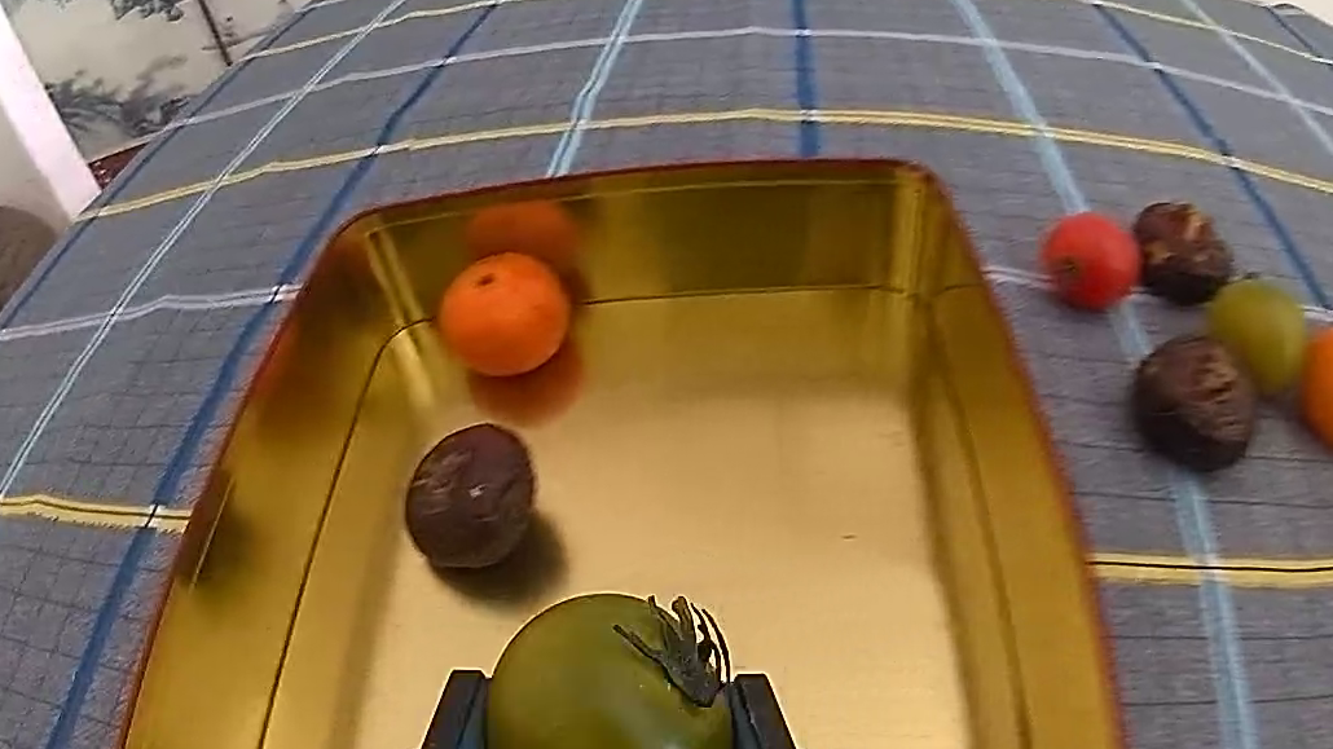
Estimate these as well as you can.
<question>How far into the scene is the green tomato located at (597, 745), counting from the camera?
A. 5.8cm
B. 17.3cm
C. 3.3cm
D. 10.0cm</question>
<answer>D. 10.0cm</answer>
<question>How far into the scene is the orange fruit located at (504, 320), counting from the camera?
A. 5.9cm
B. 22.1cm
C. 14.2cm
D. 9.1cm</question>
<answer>B. 22.1cm</answer>
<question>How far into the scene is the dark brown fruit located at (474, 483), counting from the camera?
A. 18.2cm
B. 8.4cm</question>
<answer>A. 18.2cm</answer>
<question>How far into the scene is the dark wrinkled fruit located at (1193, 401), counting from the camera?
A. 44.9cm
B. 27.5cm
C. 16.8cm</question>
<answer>C. 16.8cm</answer>
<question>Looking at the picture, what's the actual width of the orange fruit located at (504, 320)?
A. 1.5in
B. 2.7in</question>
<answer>A. 1.5in</answer>
